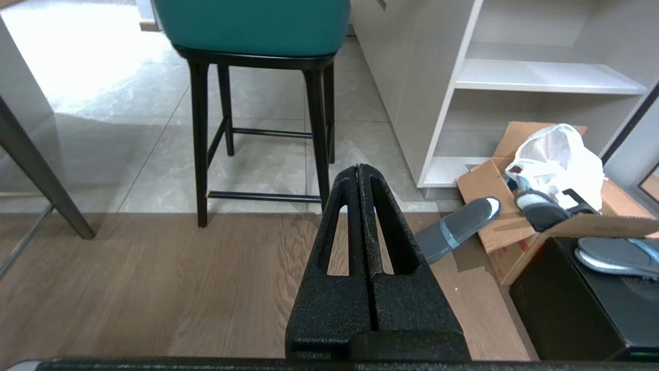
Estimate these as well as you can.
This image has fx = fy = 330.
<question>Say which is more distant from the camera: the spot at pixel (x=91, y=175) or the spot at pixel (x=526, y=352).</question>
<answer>The spot at pixel (x=91, y=175).</answer>
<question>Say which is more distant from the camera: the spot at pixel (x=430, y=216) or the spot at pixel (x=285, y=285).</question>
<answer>The spot at pixel (x=430, y=216).</answer>
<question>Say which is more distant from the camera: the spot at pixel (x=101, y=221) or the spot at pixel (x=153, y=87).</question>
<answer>The spot at pixel (x=153, y=87).</answer>
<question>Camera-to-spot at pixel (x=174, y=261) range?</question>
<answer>94.0 cm.</answer>
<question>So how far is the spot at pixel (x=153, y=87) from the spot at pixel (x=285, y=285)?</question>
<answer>136.8 cm.</answer>
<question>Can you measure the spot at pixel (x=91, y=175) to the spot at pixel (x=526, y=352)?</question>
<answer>145.8 cm.</answer>
